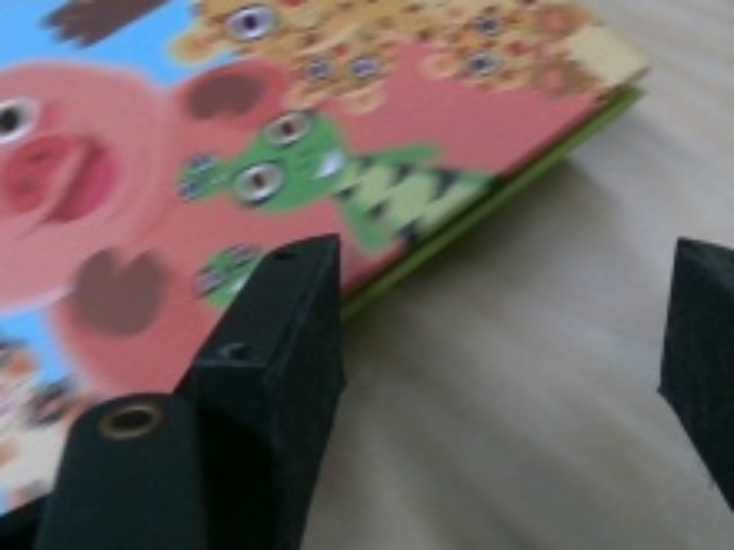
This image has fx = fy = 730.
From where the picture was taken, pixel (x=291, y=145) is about 10.8cm away.
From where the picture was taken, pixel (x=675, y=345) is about 9.5cm away.
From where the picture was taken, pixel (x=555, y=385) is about 12.6cm away.
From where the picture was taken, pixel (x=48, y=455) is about 9.1cm away.
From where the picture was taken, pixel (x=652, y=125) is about 14.5cm away.
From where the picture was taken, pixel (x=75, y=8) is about 13.9cm away.
